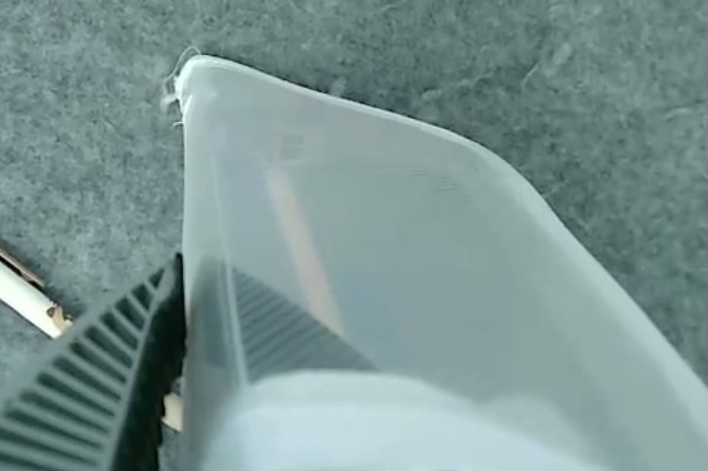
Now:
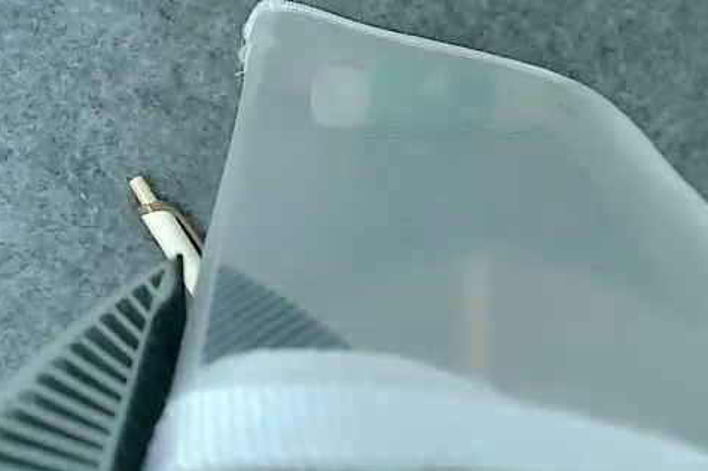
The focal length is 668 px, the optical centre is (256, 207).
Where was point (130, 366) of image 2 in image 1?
on the gripper
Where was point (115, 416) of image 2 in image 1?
on the gripper
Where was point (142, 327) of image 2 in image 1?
on the gripper
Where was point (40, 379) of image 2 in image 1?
on the gripper
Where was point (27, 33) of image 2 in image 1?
out of view
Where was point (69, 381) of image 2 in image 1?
on the gripper
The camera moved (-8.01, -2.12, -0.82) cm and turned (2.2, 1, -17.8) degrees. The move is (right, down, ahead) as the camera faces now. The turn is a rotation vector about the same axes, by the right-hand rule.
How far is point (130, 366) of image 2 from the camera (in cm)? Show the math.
Same point in image 1: it moves with the camera, so can't triangulate
Depth ≈ 7.6 cm
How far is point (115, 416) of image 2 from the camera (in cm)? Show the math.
Same point in image 1: it moves with the camera, so can't triangulate
Depth ≈ 6.7 cm
